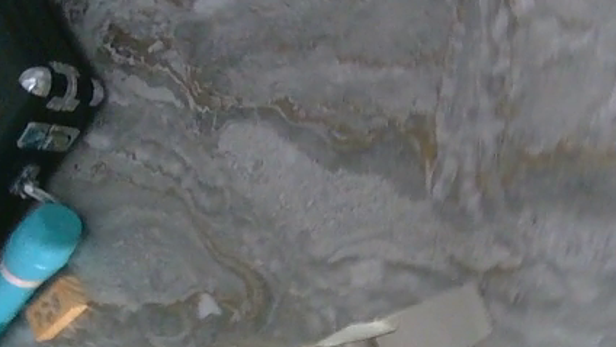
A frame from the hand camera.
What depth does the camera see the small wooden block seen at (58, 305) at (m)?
That's 0.466 m.
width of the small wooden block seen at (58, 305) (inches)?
The small wooden block seen at (58, 305): about 1.4 in.
